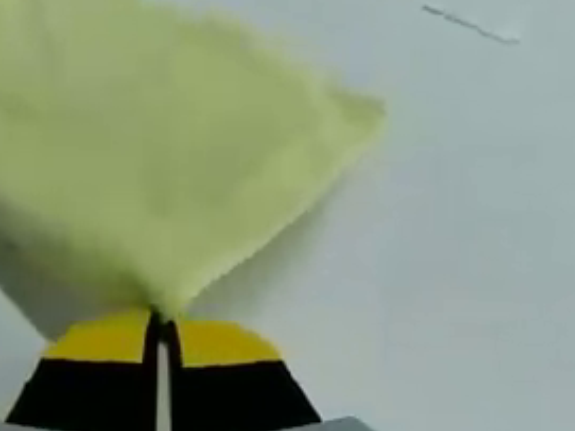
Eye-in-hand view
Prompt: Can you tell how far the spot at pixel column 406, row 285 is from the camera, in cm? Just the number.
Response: 20.3

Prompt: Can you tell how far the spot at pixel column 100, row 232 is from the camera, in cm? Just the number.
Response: 17.4

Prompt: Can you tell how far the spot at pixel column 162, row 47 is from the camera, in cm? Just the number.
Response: 27.7

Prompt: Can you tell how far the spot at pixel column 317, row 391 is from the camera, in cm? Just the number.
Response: 16.5

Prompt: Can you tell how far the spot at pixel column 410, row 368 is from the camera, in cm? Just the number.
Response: 17.6

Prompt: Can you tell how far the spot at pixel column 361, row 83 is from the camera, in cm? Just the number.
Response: 30.5

